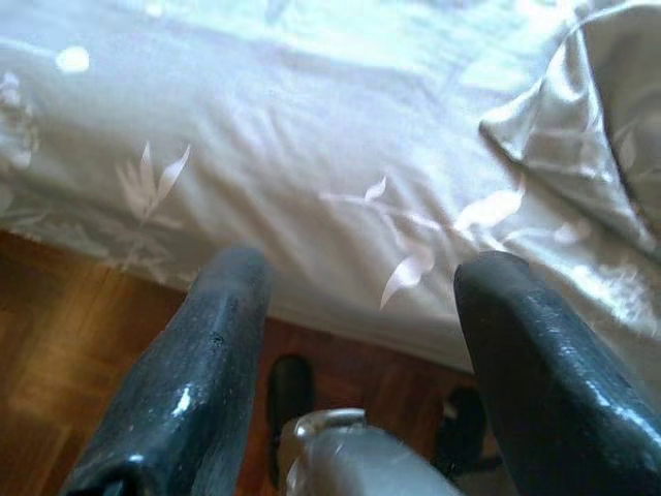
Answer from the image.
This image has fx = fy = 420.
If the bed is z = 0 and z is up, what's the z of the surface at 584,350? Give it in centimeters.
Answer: Approximately 21.6 centimeters.
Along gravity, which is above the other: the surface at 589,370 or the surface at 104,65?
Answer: The surface at 589,370.
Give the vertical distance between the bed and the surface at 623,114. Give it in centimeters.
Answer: Approximately 3.3 centimeters.
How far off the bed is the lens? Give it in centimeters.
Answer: Approximately 27.5 centimeters.
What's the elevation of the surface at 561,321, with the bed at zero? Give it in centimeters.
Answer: Approximately 21.1 centimeters.
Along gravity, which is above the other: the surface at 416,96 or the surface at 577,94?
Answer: The surface at 577,94.
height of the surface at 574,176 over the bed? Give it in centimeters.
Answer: Approximately 2.0 centimeters.
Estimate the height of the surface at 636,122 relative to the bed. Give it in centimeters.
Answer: Approximately 3.7 centimeters.
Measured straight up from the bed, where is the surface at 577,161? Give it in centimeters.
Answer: Approximately 2.5 centimeters.
